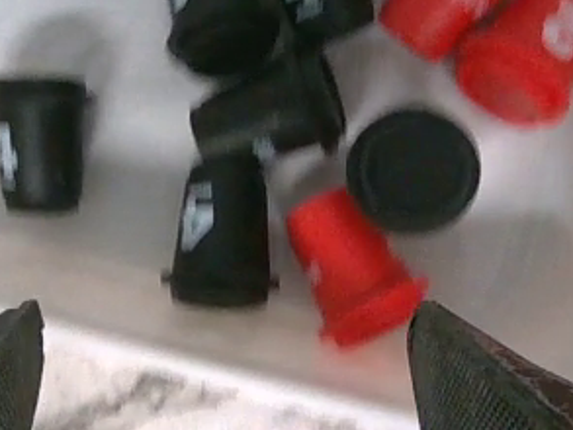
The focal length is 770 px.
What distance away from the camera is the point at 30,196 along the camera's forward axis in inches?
9.30

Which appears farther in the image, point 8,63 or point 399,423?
point 8,63

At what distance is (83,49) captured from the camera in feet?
0.86

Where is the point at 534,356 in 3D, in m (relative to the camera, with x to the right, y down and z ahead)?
(0.068, 0.039, 0.214)

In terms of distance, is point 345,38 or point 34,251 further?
point 34,251

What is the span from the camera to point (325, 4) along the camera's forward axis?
0.23 m

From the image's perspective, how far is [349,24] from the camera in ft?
0.77

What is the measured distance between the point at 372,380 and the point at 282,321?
0.157ft

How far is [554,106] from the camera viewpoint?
222mm

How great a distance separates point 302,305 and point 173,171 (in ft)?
0.20

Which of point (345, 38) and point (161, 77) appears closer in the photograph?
point (345, 38)

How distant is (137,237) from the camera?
25.9cm

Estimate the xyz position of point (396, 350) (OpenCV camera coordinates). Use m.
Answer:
(0.033, 0.042, 0.237)

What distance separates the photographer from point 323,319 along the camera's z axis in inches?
9.81

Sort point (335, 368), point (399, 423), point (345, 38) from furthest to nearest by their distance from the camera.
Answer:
1. point (345, 38)
2. point (335, 368)
3. point (399, 423)

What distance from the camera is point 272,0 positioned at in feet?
0.78

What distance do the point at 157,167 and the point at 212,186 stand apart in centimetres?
3.5

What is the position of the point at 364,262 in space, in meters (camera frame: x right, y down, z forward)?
(0.022, 0.014, 0.224)

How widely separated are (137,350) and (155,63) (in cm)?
11.0

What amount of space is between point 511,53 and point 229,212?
91 mm

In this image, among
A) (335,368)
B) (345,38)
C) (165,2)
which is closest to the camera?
(335,368)

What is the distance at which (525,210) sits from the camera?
247mm

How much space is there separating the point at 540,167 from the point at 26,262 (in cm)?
17.2
